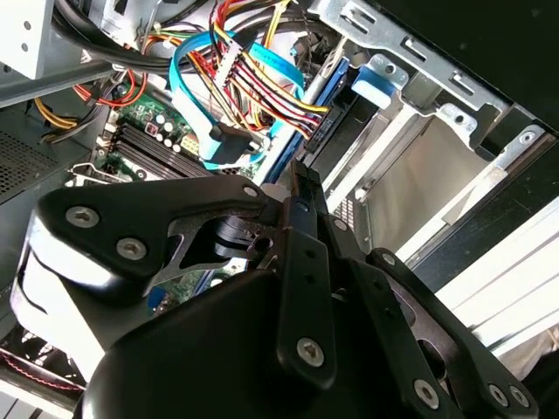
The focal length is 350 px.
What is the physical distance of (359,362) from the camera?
75 mm

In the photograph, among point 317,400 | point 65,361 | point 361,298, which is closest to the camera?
point 317,400

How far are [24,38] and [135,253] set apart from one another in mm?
143

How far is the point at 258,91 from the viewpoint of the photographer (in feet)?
0.49

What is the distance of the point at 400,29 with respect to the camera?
120 millimetres

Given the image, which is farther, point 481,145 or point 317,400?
point 481,145

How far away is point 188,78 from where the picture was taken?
0.31 m

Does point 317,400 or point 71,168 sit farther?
point 71,168

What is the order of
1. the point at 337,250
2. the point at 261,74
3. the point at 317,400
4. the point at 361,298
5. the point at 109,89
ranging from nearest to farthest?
1. the point at 317,400
2. the point at 361,298
3. the point at 337,250
4. the point at 261,74
5. the point at 109,89

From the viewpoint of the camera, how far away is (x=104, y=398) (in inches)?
1.98

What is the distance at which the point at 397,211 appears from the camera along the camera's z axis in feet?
0.83

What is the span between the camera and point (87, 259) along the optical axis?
65mm

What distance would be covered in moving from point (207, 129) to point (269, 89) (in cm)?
4.0

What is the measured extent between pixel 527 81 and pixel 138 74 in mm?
285

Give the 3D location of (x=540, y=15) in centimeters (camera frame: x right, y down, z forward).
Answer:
(8.2, -6.0, 10.7)

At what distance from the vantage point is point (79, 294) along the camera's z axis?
0.07 m

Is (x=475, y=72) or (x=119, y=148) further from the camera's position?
(x=119, y=148)

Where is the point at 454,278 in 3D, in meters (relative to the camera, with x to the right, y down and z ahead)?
(0.083, 0.034, 0.162)

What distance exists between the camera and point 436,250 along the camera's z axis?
15.6cm

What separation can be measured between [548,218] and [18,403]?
1.53 m

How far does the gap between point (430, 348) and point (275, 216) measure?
6.3cm

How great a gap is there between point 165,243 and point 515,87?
0.12 meters

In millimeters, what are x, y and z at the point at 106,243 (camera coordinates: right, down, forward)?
(-35, 7, 69)
